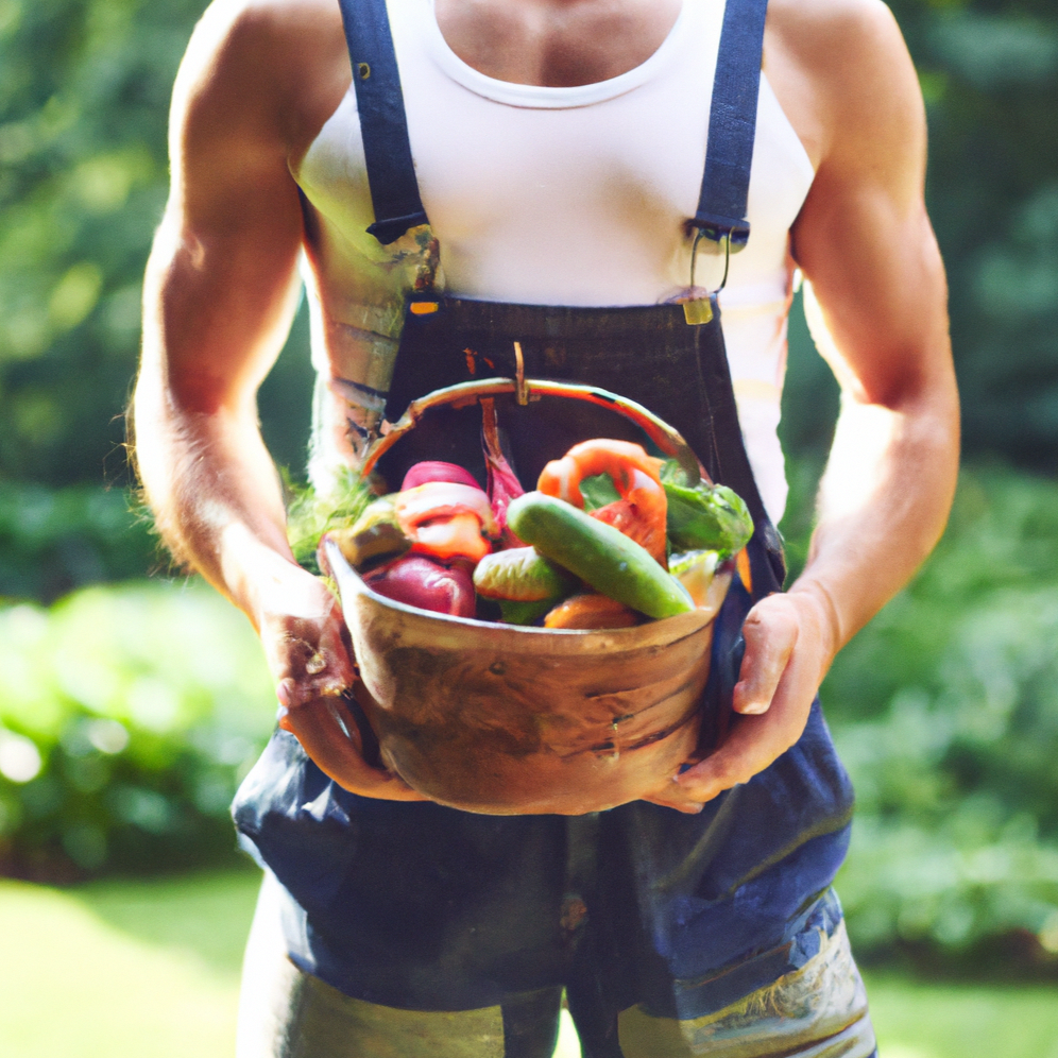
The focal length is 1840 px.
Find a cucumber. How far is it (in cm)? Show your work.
Position in the image: (596, 553)
Endpoints: (513, 502), (687, 611)
Span in pixels = sqrt((687 - 513)^2 + (611 - 502)^2) = 205 px
Real span ≈ 13.4 cm
Depth = focal length * real span / span in pixels = 1840 * 13.4 / 205 = 120.3 cm
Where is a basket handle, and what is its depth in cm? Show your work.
Position in the image: (536, 391)
Endpoints: (384, 423), (689, 445)
Span in pixels = sqrt((689 - 384)^2 + (445 - 423)^2) = 306 px
Real span ≈ 22.5 cm
Depth = focal length * real span / span in pixels = 1840 * 22.5 / 306 = 135.3 cm
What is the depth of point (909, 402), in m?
1.566
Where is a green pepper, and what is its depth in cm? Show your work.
Position in the image: (703, 514)
Endpoints: (661, 479), (744, 546)
Span in pixels = sqrt((744 - 661)^2 + (546 - 479)^2) = 107 px
Real span ≈ 7.6 cm
Depth = focal length * real span / span in pixels = 1840 * 7.6 / 107 = 130.7 cm
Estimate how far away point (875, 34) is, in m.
1.489
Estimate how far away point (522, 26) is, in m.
1.472
